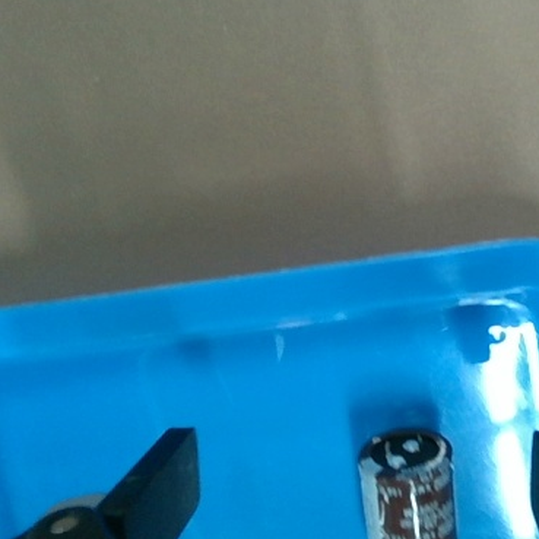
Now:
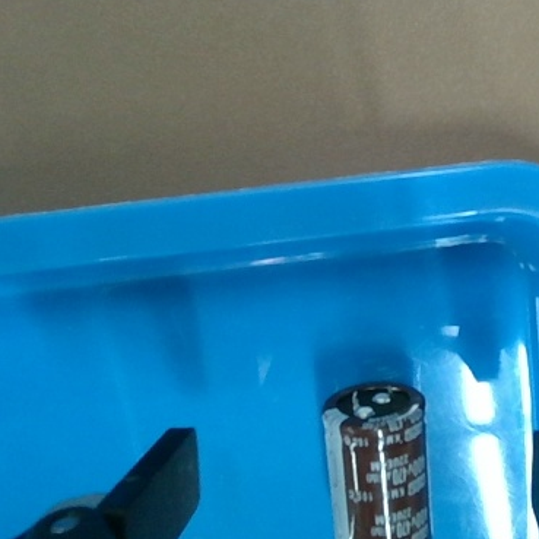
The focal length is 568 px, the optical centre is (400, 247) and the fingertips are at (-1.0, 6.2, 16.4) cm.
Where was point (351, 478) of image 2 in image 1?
[386, 523]
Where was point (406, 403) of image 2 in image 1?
[434, 451]
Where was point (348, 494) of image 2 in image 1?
[384, 537]
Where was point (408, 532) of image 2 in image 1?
out of view
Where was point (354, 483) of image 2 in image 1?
[389, 528]
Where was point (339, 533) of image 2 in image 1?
out of view
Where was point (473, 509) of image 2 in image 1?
out of view
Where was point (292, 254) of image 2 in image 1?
[323, 321]
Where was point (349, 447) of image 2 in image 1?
[384, 497]
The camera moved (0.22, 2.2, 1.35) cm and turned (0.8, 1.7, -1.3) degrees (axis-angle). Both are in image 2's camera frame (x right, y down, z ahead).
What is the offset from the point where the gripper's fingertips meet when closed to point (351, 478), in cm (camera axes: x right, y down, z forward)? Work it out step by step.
In image 1: (386, 523)
Lens distortion: small
Without the rotation = (386, 523) rotated by (-0.8, -1.7, 1.3) degrees = (363, 533)
Parallax in y = 533 - 478 = 55 px
Pixels from centre = 533 - 247 = 286 px
Depth = (focal length * move down - pixels from centre * move ahead) / parallax = (568 * 2.2 - 286 * 1.35) / 55 = (1249.6 - 386.1) / 55 = 863.5 / 55 = 15.7 cm
Right of the camera = (x - centre x) * depth / focal length = (351 - 400) * 15.7 / 568 = -1.4 cm
Down from the camera = (y - centre y) * depth / focal length = (478 - 247) * 15.7 / 568 = 6.4 cm
Offset = (right, down, depth) - fingertips = (-1.4, 6.4, 15.7) - (-1.0, 6.2, 16.4) = (-0.4, 0.2, -0.7) cm
Between the fingers? yes
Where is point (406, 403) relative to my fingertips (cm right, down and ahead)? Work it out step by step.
In image 1: (434, 451)
Lens distortion: small
Without the rotation = (434, 451) rotated by (-0.8, -1.7, 1.3) degrees = (413, 460)
Parallax in y = 460 - 403 = 57 px
Pixels from centre = 460 - 247 = 213 px
Depth = (focal length * move down - pixels from centre * move ahead) / parallax = (568 * 2.2 - 213 * 1.35) / 57 = (1249.6 - 287.55) / 57 = 962.05 / 57 = 16.9 cm
Right of the camera = (x - centre x) * depth / focal length = (406 - 400) * 16.9 / 568 = 0.2 cm
Down from the camera = (y - centre y) * depth / focal length = (403 - 247) * 16.9 / 568 = 4.6 cm
Offset = (right, down, depth) - fingertips = (0.2, 4.6, 16.9) - (-1.0, 6.2, 16.4) = (1.2, -1.6, 0.5) cm
Between the fingers? maybe
